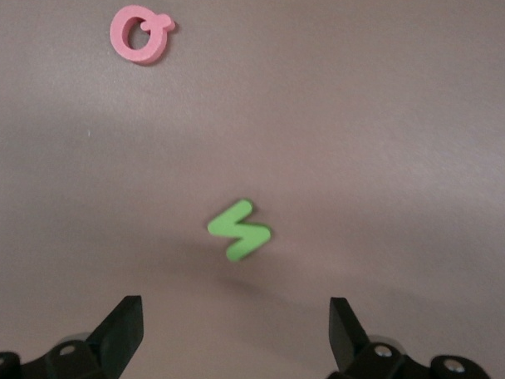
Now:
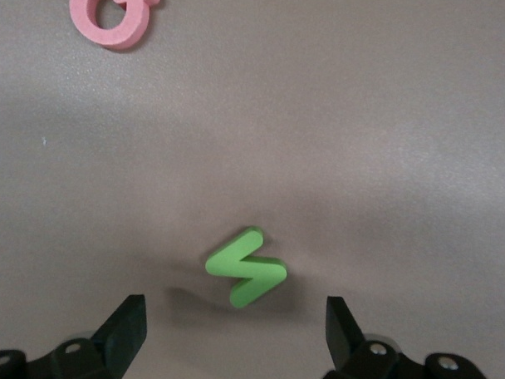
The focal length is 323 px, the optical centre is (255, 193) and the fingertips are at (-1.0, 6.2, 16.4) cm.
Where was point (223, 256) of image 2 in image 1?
[221, 220]
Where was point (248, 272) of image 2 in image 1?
[240, 232]
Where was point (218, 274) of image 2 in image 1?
[217, 234]
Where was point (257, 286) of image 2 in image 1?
[247, 243]
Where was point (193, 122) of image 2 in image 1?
[199, 118]
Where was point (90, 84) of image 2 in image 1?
[122, 90]
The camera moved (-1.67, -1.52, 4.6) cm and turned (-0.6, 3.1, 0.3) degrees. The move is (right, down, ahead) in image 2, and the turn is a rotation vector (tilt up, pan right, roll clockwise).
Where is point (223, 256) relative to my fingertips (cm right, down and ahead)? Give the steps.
In image 1: (221, 220)
Lens distortion: small
With the camera's turn undone = (221, 220) rotated by (0.6, -3.1, -0.3) degrees = (203, 217)
Shift in y = 217 - 256 = -39 px
Pixels from centre = 217 - 193 = 24 px
Depth = (focal length * move down - pixels from centre * move ahead) / shift = (323 * (-1.52) - 24 * 4.6) / (-39) = (-490.96 - 110.4) / (-39) = -601.36 / (-39) = 15.4 cm
Right of the camera = (x - centre x) * depth / focal length = (223 - 255) * 15.4 / 323 = -1.5 cm
Down from the camera = (y - centre y) * depth / focal length = (256 - 193) * 15.4 / 323 = 3.0 cm
Offset = (right, down, depth) - fingertips = (-1.5, 3.0, 15.4) - (-1.0, 6.2, 16.4) = (-0.5, -3.2, -1.0) cm
Is that point where the fingertips would close? no
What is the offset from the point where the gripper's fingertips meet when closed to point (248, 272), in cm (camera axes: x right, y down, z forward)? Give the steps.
In image 1: (240, 232)
Lens distortion: small
With the camera's turn undone = (240, 232) rotated by (0.6, -3.1, -0.3) degrees = (223, 229)
Shift in y = 229 - 272 = -43 px
Pixels from centre = 229 - 193 = 36 px
Depth = (focal length * move down - pixels from centre * move ahead) / shift = (323 * (-1.52) - 36 * 4.6) / (-43) = (-490.96 - 165.6) / (-43) = -656.56 / (-43) = 15.3 cm
Right of the camera = (x - centre x) * depth / focal length = (248 - 255) * 15.3 / 323 = -0.3 cm
Down from the camera = (y - centre y) * depth / focal length = (272 - 193) * 15.3 / 323 = 3.7 cm
Offset = (right, down, depth) - fingertips = (-0.3, 3.7, 15.3) - (-1.0, 6.2, 16.4) = (0.7, -2.5, -1.1) cm
Is that point where the fingertips would close? no
